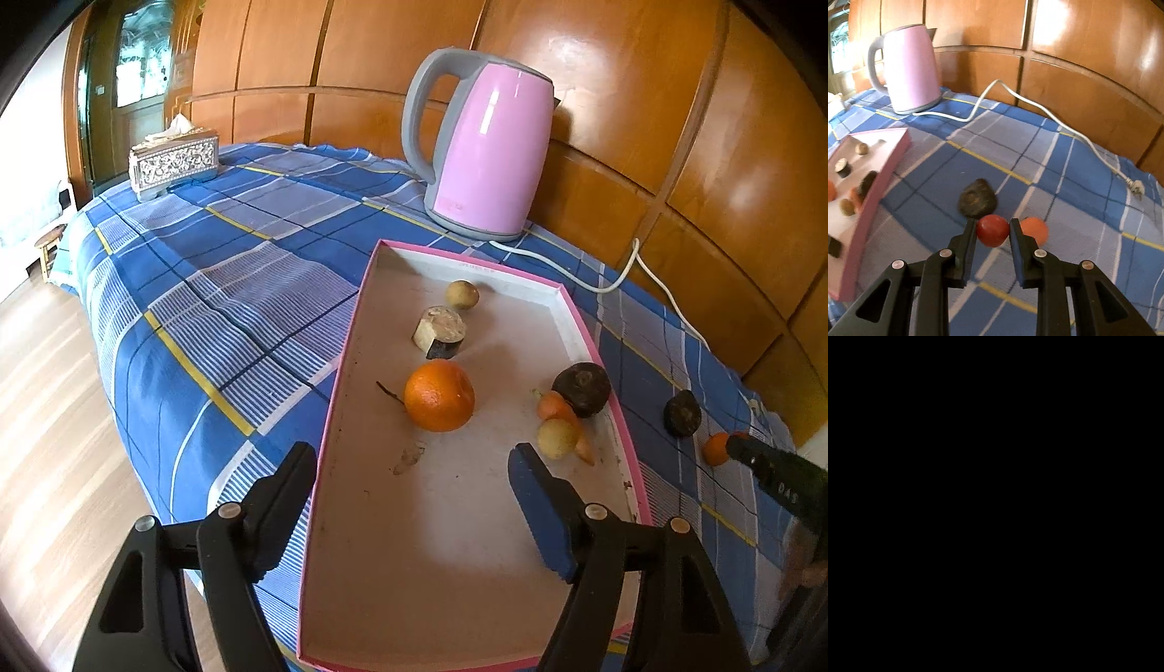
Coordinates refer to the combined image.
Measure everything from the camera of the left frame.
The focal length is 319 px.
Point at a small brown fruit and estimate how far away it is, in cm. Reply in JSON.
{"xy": [462, 294], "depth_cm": 25.2}
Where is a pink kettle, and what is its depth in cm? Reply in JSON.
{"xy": [483, 150], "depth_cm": 30.1}
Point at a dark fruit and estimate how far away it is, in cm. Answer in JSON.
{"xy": [580, 387], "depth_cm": 19.8}
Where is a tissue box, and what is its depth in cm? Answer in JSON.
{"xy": [172, 162], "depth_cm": 34.2}
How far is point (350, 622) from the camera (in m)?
0.105
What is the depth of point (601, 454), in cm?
19.1
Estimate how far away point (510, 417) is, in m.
0.201
